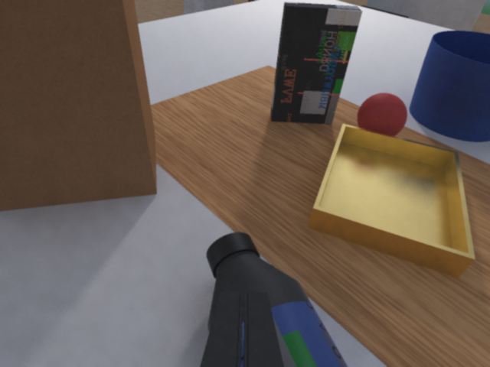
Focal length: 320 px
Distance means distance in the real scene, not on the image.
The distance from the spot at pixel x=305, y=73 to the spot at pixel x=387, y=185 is 0.14 meters.
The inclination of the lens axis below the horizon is 42 degrees.
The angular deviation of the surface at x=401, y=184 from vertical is 90 degrees.
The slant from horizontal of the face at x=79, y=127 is 90 degrees.
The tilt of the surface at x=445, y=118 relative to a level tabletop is 83 degrees.
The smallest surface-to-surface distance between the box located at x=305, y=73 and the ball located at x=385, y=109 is 0.02 meters.
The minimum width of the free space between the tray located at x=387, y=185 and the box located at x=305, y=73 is 0.03 meters.
